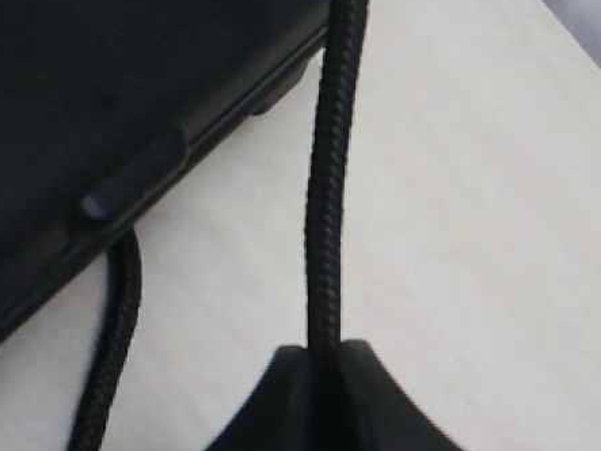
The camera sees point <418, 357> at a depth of 22.0 centimeters.
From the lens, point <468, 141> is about 29.3 centimeters away.
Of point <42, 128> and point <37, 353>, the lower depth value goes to point <42, 128>.
